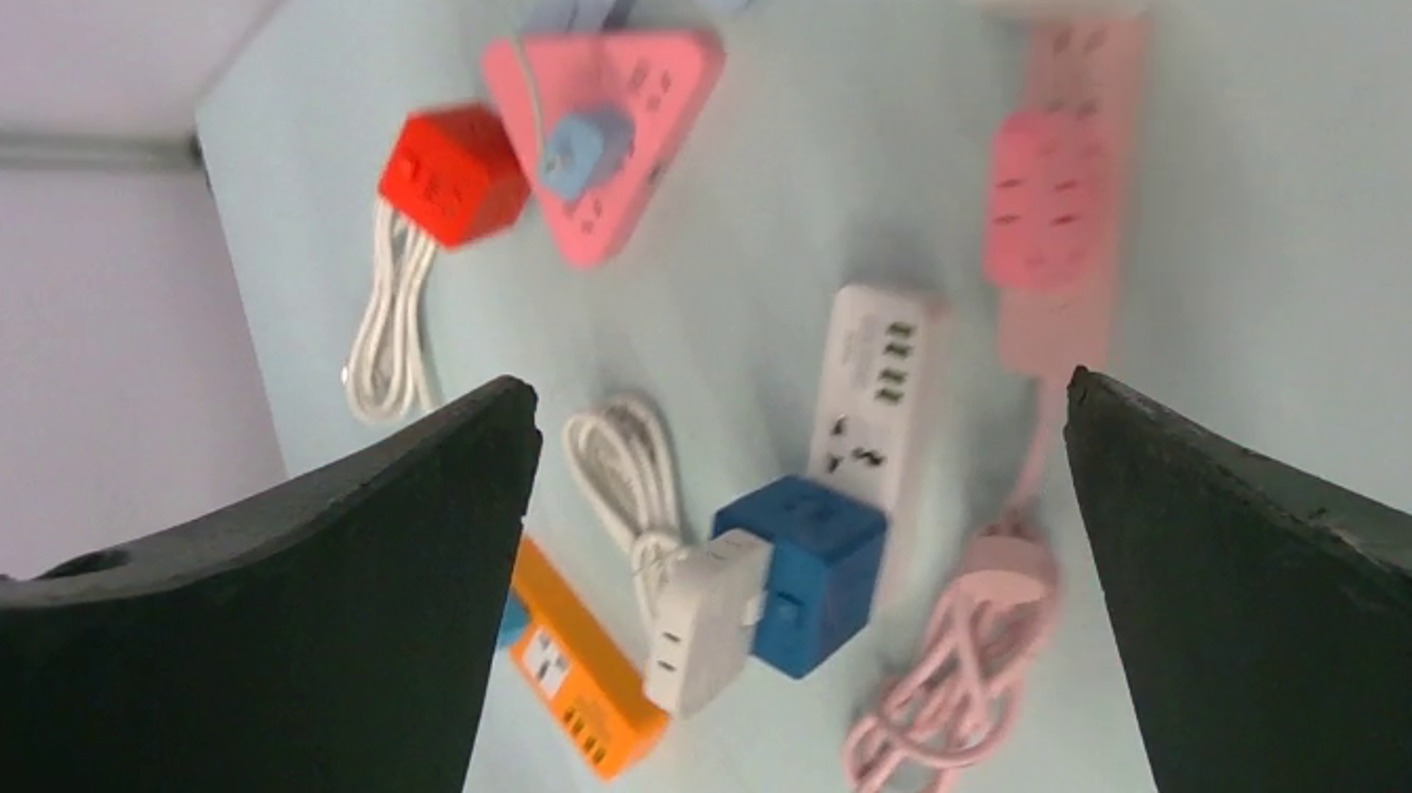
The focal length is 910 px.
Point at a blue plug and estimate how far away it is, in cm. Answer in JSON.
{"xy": [823, 531], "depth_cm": 39.3}
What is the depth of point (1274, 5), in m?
0.345
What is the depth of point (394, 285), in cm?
63.7
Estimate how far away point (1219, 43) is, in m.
0.357
